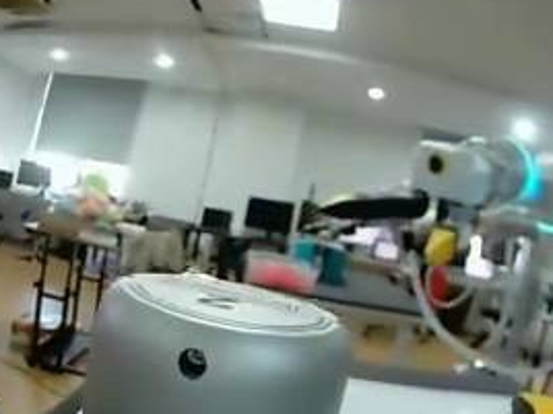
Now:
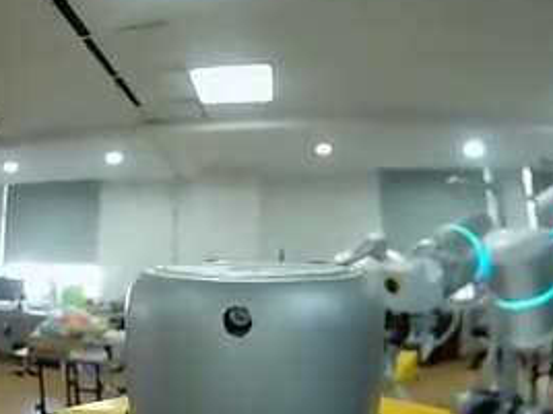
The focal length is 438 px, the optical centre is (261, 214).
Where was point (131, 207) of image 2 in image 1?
[172, 113]
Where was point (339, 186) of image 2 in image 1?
[383, 133]
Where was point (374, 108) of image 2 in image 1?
[435, 63]
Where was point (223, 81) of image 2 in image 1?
[289, 1]
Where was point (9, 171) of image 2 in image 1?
[56, 59]
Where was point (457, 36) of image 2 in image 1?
[531, 9]
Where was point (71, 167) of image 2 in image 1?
[119, 65]
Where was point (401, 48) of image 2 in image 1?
[474, 7]
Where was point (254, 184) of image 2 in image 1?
[300, 114]
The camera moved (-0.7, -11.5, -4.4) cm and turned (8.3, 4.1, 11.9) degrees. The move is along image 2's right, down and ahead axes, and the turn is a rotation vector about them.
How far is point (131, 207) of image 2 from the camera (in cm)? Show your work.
In image 1: (172, 113)
Lens distortion: small
Corrected for the turn = (172, 113) rotated by (-8.3, -4.1, -11.9) degrees = (129, 200)
Shift in y = 200 - 207 = -7 px, too small to triangulate
Estimated depth: about 529.8 cm
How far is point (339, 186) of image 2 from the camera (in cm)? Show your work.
In image 1: (383, 133)
Lens distortion: small
Corrected for the turn = (383, 133) rotated by (-8.3, -4.1, -11.9) degrees = (336, 178)
Shift in y = 178 - 186 = -8 px, too small to triangulate
Estimated depth: about 534.2 cm
